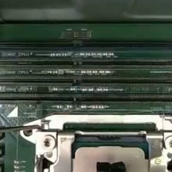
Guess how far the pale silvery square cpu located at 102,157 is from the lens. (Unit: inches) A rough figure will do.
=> ~7 in
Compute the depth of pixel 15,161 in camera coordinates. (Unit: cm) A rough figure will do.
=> ~18 cm
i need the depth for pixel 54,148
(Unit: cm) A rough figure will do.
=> ~18 cm
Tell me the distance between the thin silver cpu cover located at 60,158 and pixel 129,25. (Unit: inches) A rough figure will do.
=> ~3 in
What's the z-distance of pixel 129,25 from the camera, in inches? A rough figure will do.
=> ~7 in
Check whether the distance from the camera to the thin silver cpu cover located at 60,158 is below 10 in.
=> yes
